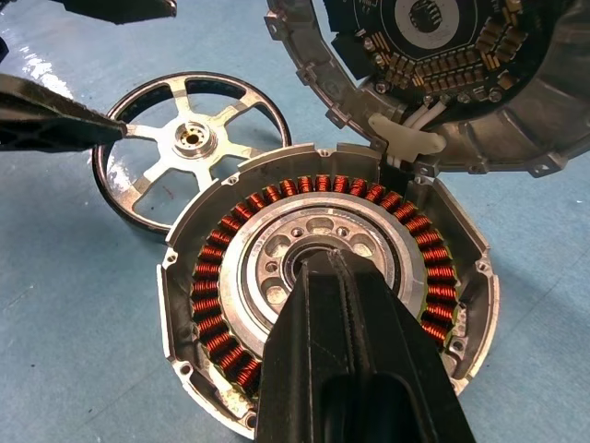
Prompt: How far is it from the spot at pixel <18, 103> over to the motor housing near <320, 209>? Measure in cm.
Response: 10.4 cm

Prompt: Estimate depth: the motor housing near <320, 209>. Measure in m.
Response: 0.123 m

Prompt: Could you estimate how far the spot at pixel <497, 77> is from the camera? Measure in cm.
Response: 8.5 cm

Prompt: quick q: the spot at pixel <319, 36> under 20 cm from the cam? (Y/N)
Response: Y

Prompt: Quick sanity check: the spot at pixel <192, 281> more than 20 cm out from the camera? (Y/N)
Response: N

